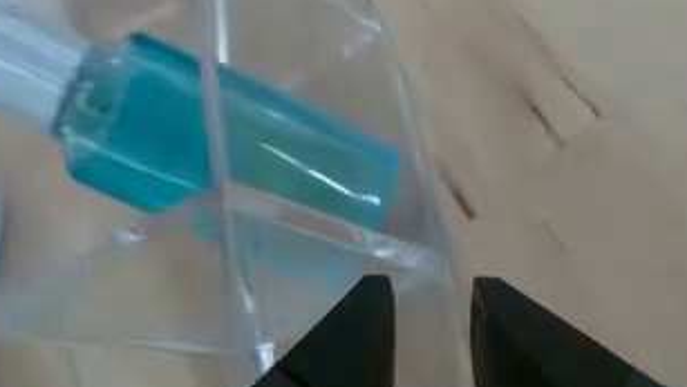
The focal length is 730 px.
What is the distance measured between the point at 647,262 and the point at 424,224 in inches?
2.06

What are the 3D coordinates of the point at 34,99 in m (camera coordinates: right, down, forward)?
(-0.063, -0.019, 0.149)

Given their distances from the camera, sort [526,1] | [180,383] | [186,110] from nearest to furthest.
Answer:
1. [186,110]
2. [526,1]
3. [180,383]

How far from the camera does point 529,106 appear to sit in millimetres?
168

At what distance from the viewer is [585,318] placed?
0.150 metres

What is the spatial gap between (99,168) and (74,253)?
10.5cm

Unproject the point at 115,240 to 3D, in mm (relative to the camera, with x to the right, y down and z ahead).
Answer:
(-74, 15, 239)

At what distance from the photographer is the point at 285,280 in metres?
0.177

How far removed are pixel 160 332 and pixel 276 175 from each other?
8.2 cm

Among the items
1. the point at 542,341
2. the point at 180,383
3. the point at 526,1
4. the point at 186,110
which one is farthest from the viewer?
the point at 180,383

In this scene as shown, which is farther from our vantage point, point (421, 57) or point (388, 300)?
point (421, 57)

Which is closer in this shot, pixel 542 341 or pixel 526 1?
pixel 542 341

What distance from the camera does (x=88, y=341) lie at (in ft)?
0.770

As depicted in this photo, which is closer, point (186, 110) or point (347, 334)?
point (347, 334)

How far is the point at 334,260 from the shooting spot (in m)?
0.174

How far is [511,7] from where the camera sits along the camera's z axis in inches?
6.96

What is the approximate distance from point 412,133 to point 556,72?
0.038 metres

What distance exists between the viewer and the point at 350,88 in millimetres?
199

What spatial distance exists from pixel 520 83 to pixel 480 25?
0.020 metres

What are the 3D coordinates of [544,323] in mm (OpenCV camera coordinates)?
(24, 15, 86)

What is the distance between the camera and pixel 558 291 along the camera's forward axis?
15.5 centimetres

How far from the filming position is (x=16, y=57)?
148mm
